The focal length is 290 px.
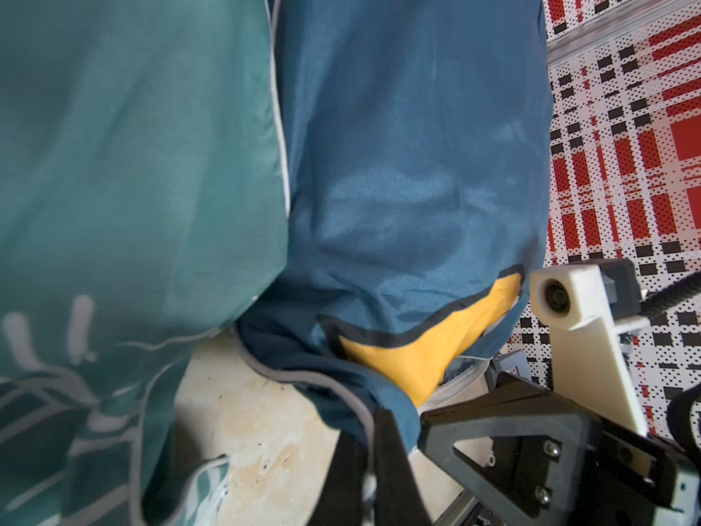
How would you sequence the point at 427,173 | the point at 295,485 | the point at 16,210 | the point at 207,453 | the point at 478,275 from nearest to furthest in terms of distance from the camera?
1. the point at 16,210
2. the point at 427,173
3. the point at 478,275
4. the point at 207,453
5. the point at 295,485

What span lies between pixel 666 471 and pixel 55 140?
0.774 ft

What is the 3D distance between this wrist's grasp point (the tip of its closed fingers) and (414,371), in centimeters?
3.1

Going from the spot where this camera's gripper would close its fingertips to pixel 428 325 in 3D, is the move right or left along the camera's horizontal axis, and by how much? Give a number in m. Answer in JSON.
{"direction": "right", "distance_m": 0.028}

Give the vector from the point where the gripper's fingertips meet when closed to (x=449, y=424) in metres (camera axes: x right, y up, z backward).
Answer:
(0.046, -0.027, -0.053)

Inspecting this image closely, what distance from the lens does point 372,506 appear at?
6.1cm

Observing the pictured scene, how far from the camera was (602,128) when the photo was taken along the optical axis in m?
0.555

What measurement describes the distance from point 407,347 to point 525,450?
107 mm

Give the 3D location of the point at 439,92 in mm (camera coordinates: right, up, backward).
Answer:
(37, 65, -118)

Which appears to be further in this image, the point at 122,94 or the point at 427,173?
the point at 427,173

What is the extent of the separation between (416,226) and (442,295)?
0.103 ft

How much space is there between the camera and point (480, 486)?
14.9 cm

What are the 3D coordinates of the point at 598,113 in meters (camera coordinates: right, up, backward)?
(0.497, 0.279, -0.562)

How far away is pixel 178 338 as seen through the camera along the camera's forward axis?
3.43 inches

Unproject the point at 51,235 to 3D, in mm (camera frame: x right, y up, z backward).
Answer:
(-65, 6, -67)

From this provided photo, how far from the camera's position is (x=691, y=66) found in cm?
47.5

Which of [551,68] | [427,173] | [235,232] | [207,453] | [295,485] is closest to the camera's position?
[235,232]

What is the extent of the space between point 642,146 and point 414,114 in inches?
26.28

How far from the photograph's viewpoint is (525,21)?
0.584ft

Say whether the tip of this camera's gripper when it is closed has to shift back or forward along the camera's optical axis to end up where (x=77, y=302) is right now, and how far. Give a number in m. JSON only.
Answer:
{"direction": "back", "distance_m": 0.023}

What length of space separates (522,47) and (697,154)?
0.556 m

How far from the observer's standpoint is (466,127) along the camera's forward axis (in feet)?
0.432

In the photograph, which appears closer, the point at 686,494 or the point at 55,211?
the point at 55,211

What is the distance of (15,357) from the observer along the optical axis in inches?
2.78

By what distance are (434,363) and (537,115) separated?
6.65 inches

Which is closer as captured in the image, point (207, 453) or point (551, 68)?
point (207, 453)

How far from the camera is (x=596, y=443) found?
5.68 inches
